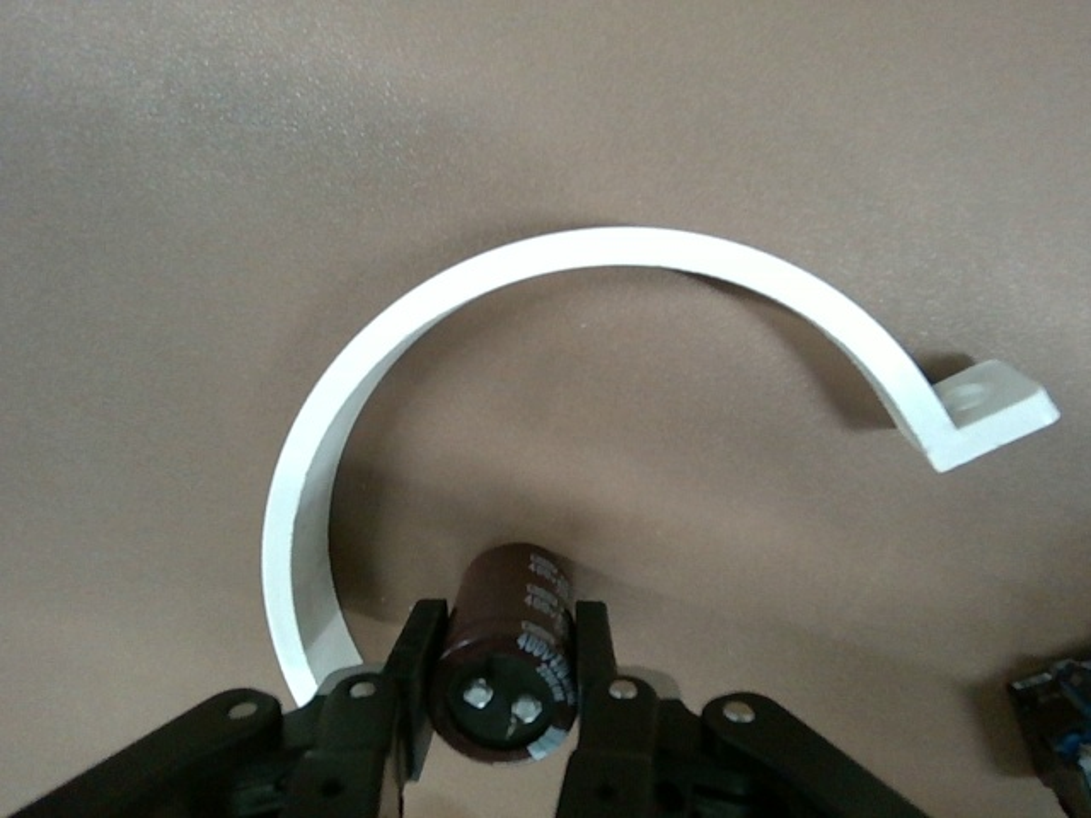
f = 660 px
If this image had been mistakenly mirrored left-to-right, on which side of the white curved clip would the capacitor appear, right or left?
right
Which side of the capacitor would I tap, right or left as seen in the image, to move it closer to the white curved clip?
left
